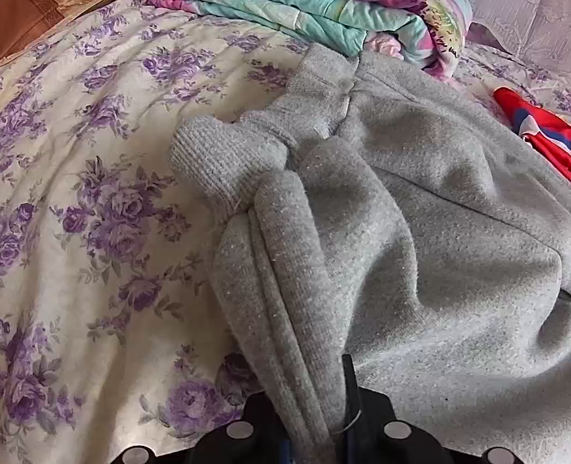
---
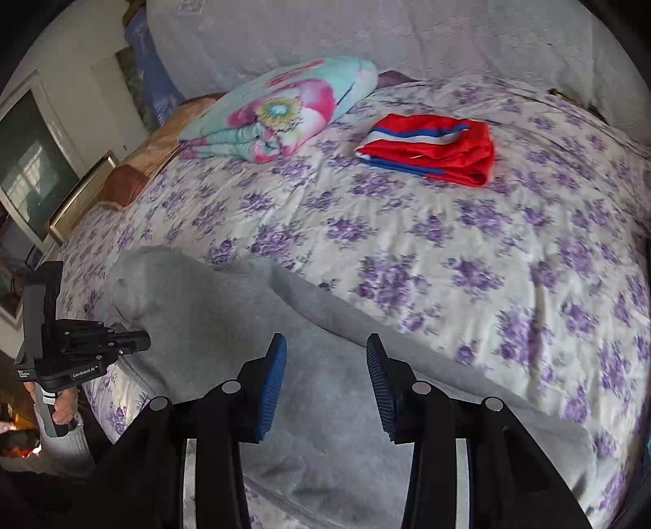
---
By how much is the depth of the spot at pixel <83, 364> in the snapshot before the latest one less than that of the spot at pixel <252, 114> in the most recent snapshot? 264 mm.
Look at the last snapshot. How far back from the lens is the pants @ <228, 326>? About 212 mm.
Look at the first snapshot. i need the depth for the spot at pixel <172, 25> About 323 mm.
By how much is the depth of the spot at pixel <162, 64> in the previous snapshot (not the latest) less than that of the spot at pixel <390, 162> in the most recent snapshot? 97 mm.
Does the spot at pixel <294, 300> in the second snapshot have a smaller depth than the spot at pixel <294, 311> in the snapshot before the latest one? No.
